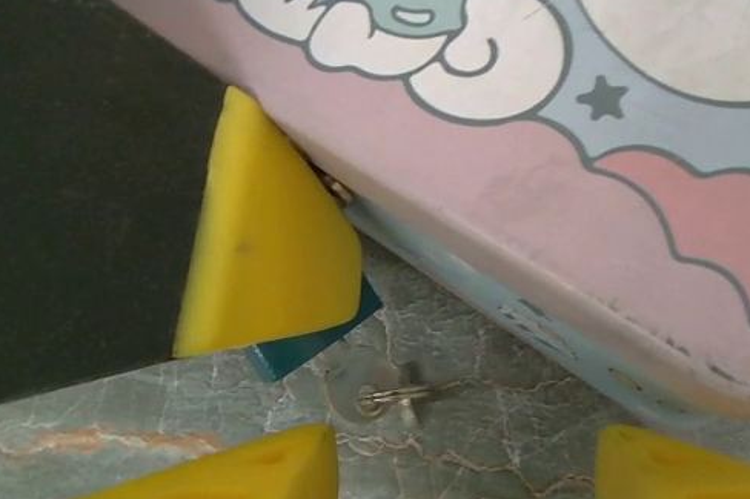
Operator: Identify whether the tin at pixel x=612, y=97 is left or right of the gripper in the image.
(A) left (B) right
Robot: B
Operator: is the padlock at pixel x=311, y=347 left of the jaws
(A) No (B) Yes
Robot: B
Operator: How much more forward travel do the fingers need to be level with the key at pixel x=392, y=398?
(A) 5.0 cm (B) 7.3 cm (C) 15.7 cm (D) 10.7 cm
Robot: A
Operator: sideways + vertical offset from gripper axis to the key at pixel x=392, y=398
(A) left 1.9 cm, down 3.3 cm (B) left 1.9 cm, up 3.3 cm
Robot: A
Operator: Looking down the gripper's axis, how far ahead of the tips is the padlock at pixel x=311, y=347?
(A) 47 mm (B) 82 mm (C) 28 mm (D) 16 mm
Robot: D
